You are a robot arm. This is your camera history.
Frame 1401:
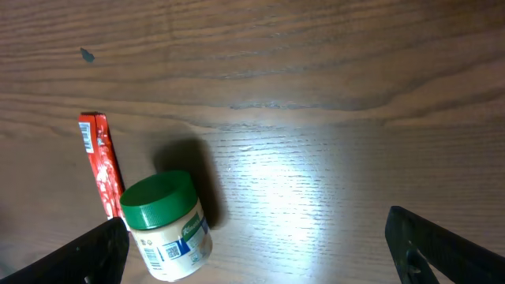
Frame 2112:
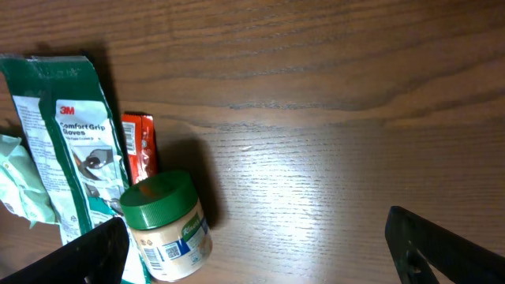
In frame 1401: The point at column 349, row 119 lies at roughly 7.9 in from the camera.
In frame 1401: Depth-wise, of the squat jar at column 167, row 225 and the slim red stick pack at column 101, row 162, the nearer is the squat jar.
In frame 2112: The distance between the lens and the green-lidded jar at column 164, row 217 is 8.4 in.
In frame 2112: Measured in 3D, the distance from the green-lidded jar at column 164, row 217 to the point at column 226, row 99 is 4.4 in.
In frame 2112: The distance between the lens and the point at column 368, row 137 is 8.0 in.
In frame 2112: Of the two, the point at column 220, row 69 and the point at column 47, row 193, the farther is the point at column 47, row 193.
